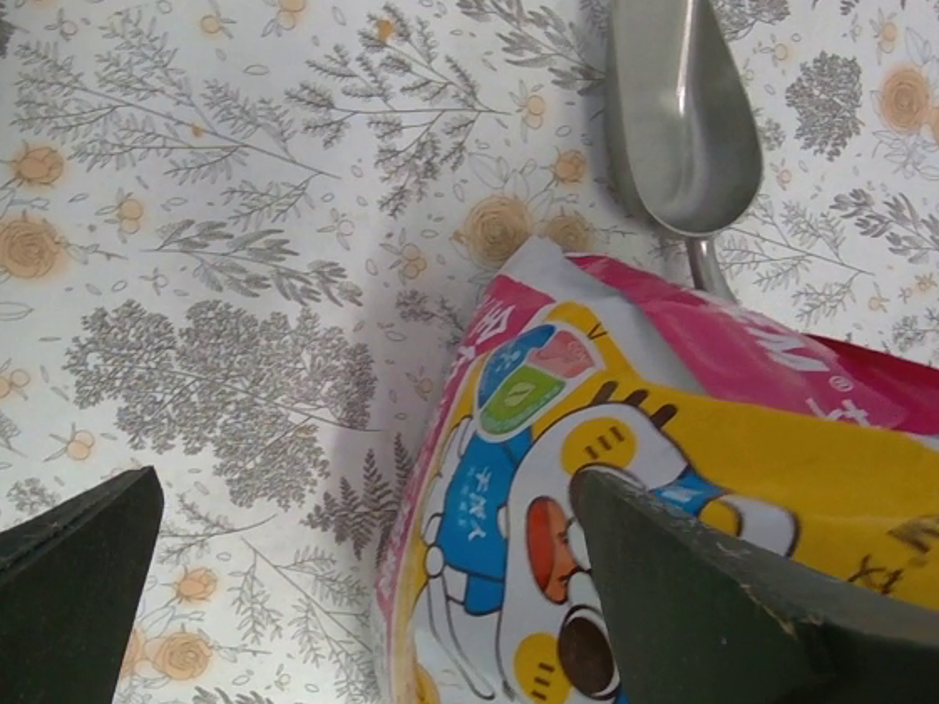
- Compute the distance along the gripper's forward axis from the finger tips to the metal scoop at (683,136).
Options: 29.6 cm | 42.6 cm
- 29.6 cm
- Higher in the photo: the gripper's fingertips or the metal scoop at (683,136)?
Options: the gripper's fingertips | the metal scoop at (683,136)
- the metal scoop at (683,136)
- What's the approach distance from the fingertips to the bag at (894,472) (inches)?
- 0.3 in
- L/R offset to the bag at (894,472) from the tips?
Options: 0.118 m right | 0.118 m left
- 0.118 m right
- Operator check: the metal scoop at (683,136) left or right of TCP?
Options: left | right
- right
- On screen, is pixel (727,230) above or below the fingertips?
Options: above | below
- above
